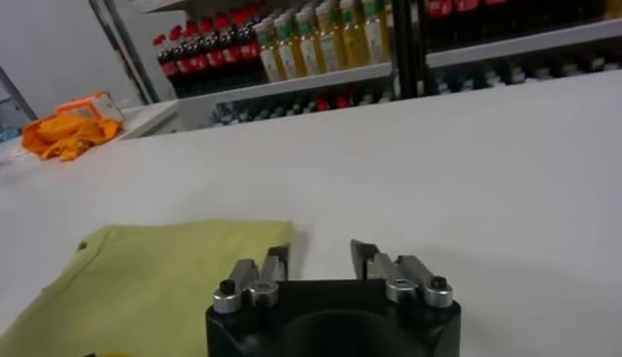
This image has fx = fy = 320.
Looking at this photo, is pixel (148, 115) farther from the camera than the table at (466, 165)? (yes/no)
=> yes
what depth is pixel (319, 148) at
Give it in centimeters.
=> 48.0 centimeters
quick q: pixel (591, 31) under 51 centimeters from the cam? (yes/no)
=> no
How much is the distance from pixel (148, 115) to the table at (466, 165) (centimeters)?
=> 91.3 centimeters
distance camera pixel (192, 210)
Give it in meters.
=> 0.429 meters
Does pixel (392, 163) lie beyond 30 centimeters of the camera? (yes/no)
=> yes
